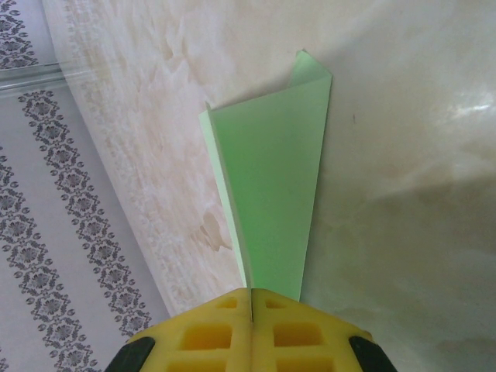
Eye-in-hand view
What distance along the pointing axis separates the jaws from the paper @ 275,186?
2.3cm
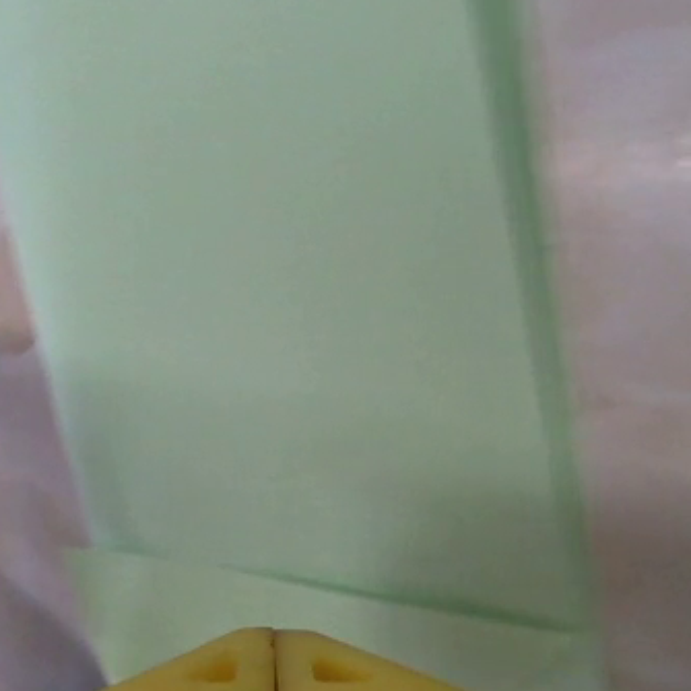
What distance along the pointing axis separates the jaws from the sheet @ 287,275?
3.1cm
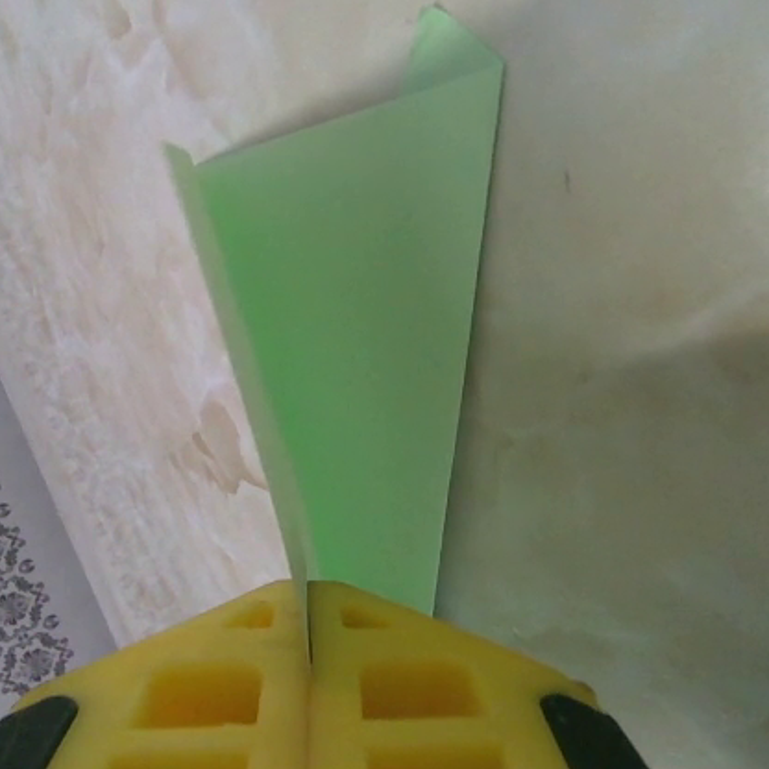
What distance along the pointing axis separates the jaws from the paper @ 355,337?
2.6cm
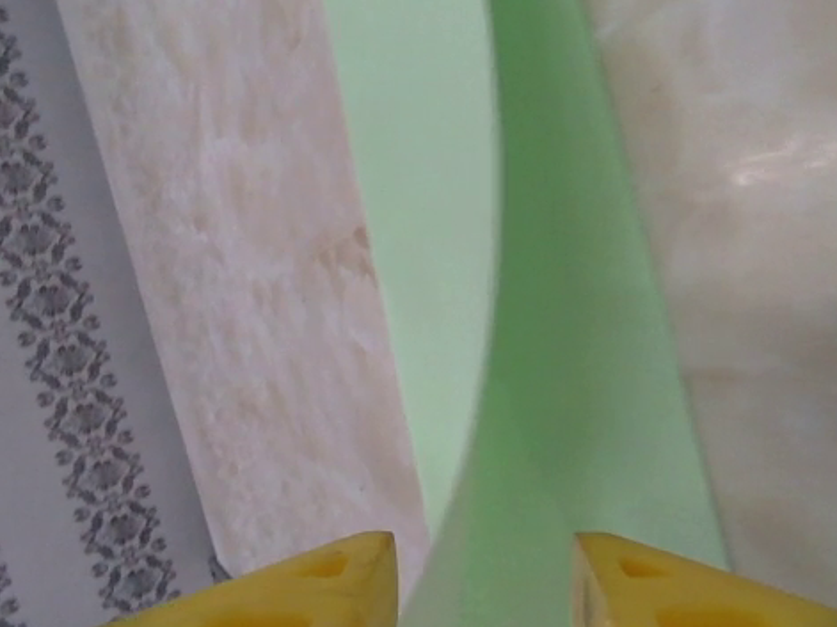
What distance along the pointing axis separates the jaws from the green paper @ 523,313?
8.0cm
